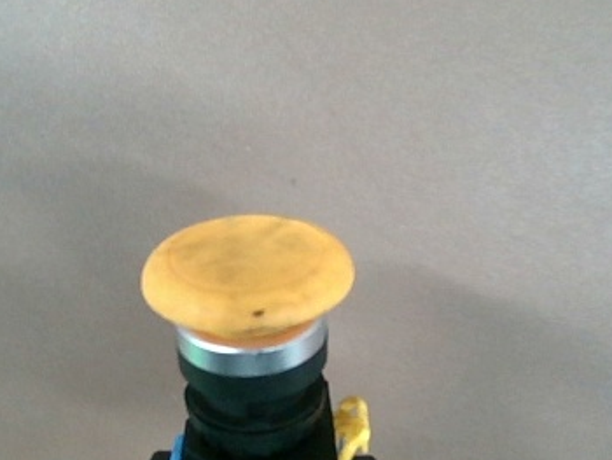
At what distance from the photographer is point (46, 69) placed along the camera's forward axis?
0.738 ft

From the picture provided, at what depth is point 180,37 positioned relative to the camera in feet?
0.724

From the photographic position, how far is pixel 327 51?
0.218 metres

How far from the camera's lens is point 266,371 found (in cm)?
12.4

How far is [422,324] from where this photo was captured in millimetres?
224

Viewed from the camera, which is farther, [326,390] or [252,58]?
[252,58]

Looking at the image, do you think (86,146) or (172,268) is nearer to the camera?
(172,268)

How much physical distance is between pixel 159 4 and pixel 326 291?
13.9 cm

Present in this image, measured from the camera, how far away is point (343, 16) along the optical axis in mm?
216

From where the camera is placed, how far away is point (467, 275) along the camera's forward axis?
22.2 centimetres

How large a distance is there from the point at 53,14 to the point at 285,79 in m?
0.079

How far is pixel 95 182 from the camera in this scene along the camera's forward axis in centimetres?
22.8

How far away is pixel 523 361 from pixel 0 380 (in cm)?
18.2

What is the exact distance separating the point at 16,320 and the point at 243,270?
5.74 inches

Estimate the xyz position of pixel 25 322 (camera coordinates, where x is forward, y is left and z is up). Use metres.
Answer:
(0.235, 0.098, -0.032)

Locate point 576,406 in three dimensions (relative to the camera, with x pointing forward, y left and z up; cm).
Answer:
(22.3, -9.0, -5.9)
